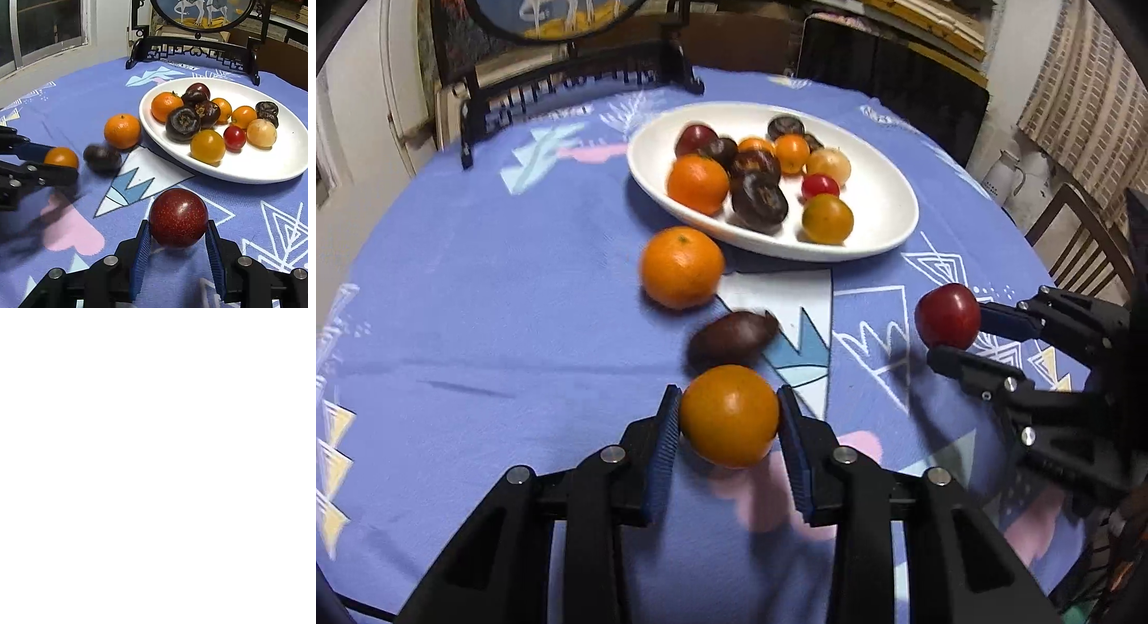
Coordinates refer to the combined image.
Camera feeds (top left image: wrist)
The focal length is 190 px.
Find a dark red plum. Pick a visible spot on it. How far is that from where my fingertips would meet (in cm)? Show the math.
Where the fingertips would meet: pixel (180, 229), depth: about 12.9 cm
Dark red plum: pixel (178, 218), depth: about 10.3 cm
Ahead = object depth - fingertip depth = 10.3 - 12.9 = -2.6 cm
Right of the fingertips: about -0.1 cm
Down from the fingertips: about -1.4 cm
Distance = sqrt(ahead^2 + right^2 + down^2) = sqrt((-2.6)^2 + (-0.1)^2 + (-1.4)^2) = 3.0 cm
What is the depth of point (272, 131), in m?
0.223
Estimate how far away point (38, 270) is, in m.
0.115
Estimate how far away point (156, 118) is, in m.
0.245
